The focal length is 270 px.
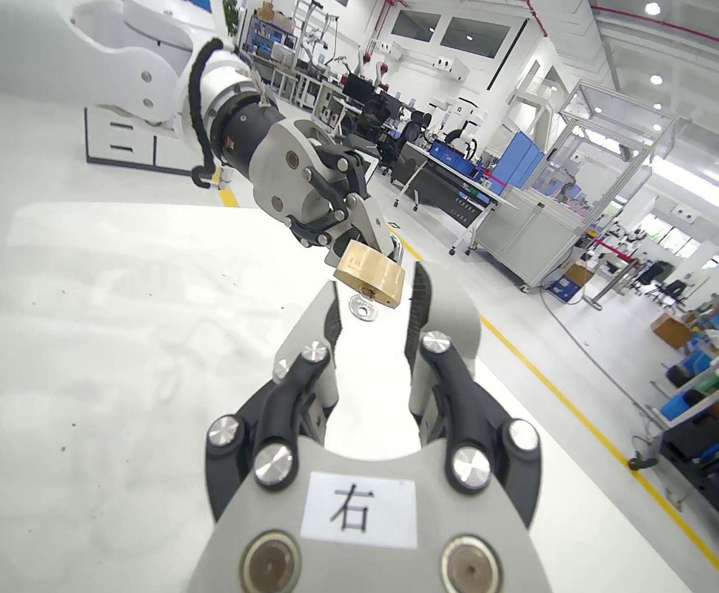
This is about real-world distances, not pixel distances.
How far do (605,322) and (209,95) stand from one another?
442.7 centimetres

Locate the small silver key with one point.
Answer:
(362, 305)

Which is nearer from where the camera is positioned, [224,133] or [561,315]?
[224,133]

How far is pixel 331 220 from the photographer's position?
0.199 m

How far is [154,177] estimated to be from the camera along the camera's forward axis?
1.951m

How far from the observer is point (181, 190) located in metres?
1.955

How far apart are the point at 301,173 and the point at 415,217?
3508mm

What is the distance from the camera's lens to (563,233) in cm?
266.2

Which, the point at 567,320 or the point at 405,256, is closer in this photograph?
the point at 405,256

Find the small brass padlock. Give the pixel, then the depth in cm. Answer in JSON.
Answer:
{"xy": [371, 273], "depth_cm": 17.1}

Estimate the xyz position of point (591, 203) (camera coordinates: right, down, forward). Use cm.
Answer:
(229.4, -83.5, 260.9)

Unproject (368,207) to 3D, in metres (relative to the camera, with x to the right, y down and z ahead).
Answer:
(0.004, -0.055, 0.188)

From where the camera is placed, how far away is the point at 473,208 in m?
2.968

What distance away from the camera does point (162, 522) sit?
0.182 m

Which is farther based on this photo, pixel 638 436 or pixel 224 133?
pixel 638 436

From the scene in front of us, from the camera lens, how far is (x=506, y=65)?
4815mm

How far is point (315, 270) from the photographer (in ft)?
1.614

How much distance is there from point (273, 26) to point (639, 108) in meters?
5.478

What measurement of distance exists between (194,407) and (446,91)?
7117 millimetres
